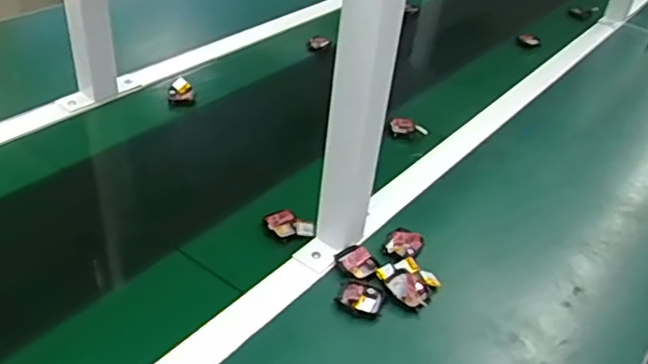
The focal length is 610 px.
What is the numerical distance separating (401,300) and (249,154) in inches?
22.35

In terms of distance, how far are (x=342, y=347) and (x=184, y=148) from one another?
18.16 inches

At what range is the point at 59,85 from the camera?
1.118 metres

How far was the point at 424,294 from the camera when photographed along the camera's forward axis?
23.88 inches

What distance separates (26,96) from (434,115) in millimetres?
795

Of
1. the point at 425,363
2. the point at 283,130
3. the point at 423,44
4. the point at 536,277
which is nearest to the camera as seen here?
the point at 425,363

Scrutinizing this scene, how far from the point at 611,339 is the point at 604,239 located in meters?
0.138

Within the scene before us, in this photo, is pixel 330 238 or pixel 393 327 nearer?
pixel 393 327

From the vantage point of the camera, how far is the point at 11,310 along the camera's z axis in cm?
119.7

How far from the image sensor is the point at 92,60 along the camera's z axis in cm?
80.9

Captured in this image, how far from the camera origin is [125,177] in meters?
0.921

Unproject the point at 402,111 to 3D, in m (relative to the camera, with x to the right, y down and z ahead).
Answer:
(0.172, -0.154, 1.339)

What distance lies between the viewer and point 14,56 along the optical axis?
1.087 meters

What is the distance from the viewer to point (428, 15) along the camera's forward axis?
1.425m

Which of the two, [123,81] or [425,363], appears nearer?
[425,363]

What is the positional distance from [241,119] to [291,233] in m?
0.463

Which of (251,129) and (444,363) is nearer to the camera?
(444,363)

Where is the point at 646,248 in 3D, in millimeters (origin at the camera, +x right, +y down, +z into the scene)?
(363, 74, 690)

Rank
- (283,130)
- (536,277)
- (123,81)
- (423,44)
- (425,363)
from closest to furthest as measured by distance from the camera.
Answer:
(425,363) < (536,277) < (123,81) < (283,130) < (423,44)

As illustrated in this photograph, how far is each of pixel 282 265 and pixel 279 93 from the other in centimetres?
46.8

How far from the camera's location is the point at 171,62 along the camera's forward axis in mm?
883

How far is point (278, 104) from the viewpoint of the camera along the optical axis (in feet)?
3.445

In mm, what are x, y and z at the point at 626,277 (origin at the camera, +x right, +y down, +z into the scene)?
(324, 102, 658)
